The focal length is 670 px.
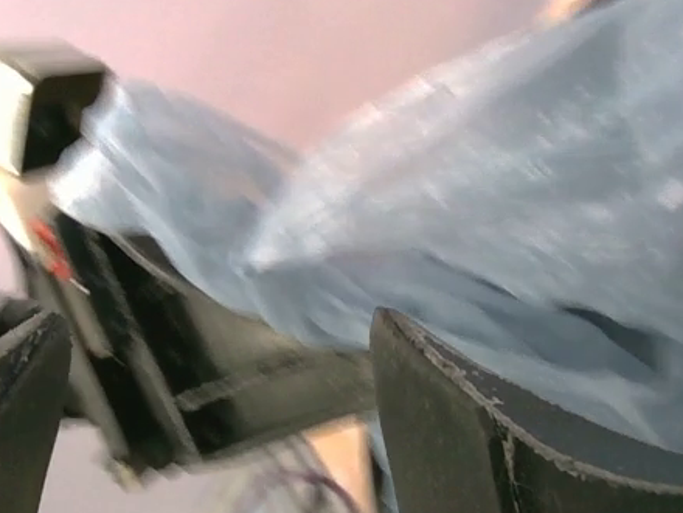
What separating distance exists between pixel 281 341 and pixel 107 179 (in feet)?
0.247

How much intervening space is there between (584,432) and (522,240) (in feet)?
0.255

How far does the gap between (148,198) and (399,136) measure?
7.0cm

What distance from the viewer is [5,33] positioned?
1.839 feet

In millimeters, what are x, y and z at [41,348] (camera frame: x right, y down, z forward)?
(-55, 17, 117)

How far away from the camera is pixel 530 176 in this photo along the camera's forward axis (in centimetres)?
15.3

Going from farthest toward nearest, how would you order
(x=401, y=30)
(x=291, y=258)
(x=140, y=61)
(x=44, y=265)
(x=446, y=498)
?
1. (x=401, y=30)
2. (x=140, y=61)
3. (x=44, y=265)
4. (x=291, y=258)
5. (x=446, y=498)

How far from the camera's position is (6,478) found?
0.100 metres

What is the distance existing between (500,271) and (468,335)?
38 millimetres

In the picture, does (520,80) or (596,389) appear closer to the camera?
(520,80)

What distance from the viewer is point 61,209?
0.208 metres

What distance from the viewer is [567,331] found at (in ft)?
0.654

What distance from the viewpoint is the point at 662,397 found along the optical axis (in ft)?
0.633

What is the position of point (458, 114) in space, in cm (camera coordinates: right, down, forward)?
(2.6, -3.2, 15.5)

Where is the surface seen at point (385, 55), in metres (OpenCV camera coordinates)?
(0.045, -0.214, 0.721)

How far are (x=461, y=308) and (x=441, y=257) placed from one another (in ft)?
0.114

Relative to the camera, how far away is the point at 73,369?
21.9cm

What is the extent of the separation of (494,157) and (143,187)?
0.298 feet

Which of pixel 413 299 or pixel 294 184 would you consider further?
pixel 413 299

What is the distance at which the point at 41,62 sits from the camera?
8.16 inches

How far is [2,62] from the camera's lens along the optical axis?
0.202 m

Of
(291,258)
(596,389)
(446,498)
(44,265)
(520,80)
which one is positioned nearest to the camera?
(446,498)
